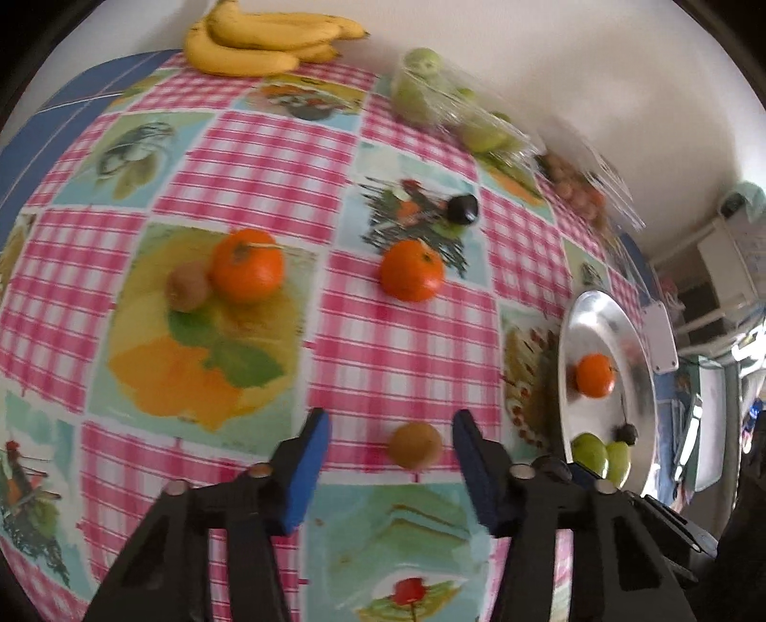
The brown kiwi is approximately 1.1 in in width.
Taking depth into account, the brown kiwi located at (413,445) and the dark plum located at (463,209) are 6.8 in apart.
